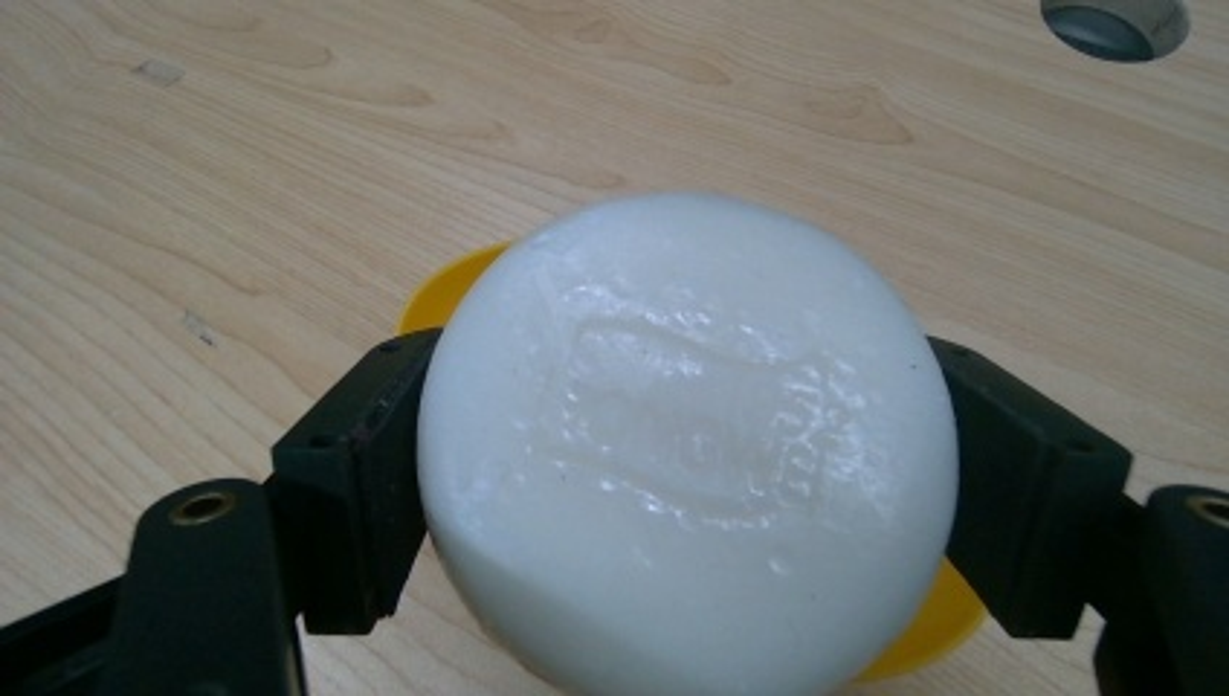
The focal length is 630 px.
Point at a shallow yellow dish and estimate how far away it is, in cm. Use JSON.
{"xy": [949, 616], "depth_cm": 11.0}
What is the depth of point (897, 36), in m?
0.235
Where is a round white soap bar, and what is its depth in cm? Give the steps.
Position in the image: (688, 427)
Edges: (418, 445), (955, 445)
Size in the image = 955 - 418 = 537 px
Physical size: about 6.2 cm
Depth = focal length * physical size / size in the image = 630 * 6.2 / 537 = 7.3 cm
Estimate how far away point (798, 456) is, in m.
0.068
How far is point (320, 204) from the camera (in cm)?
22.1
